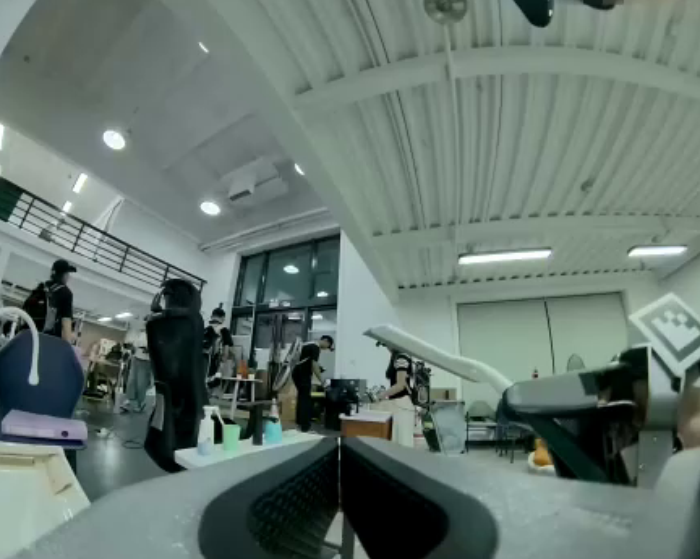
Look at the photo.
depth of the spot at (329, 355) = 463 centimetres.
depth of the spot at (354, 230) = 265 centimetres.
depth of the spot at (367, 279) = 487 centimetres.
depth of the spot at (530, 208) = 239 centimetres.
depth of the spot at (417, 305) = 439 centimetres.
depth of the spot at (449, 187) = 228 centimetres.
